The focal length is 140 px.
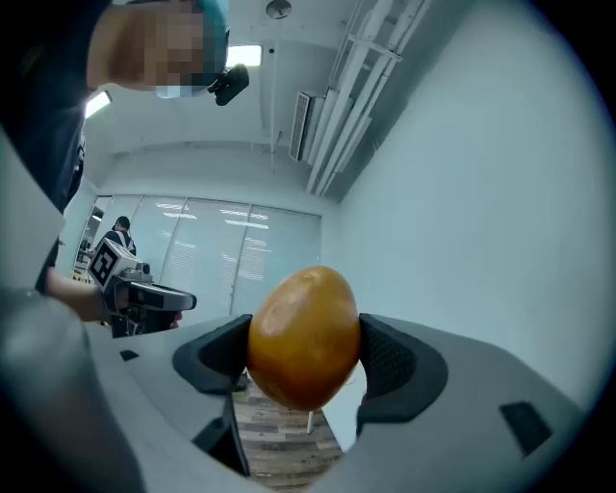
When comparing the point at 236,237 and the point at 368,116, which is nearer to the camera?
the point at 368,116

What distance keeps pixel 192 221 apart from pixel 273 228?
52.24 inches

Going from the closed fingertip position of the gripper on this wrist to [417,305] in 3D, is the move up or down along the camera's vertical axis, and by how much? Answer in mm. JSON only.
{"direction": "down", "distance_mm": 345}

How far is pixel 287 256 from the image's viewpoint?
208.2cm

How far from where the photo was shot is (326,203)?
248.5cm

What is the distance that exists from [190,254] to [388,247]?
2.525 meters

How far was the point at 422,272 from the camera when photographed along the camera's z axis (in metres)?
0.778

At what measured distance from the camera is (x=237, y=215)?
83.49 inches

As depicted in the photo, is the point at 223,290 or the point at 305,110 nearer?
the point at 305,110

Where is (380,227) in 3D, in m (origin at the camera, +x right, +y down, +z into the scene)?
(0.684, -0.150, 1.290)

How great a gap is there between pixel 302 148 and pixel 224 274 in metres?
2.064

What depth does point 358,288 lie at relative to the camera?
4.950 ft

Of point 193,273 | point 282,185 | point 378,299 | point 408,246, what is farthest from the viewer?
point 282,185

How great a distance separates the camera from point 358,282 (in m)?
1.536

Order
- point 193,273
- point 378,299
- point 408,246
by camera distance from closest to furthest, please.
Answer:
point 408,246
point 378,299
point 193,273

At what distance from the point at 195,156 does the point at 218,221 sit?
173.6 centimetres

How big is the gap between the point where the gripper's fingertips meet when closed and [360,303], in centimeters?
153.3

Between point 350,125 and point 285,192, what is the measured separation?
1465mm

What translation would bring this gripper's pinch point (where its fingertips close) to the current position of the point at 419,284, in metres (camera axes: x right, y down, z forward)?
(0.717, 0.210, 0.676)

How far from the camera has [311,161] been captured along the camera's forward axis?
1921 millimetres

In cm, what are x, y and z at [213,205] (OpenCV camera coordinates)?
(-154.7, -61.8, 207.9)

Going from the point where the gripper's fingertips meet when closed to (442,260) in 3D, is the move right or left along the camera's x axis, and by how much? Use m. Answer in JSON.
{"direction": "right", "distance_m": 0.766}

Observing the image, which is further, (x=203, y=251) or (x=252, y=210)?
(x=252, y=210)

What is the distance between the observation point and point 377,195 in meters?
1.387

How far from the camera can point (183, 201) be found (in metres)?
1.978

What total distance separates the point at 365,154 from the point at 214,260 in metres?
2.563

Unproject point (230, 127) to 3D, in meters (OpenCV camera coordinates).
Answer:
(-1.304, -1.944, 1.877)
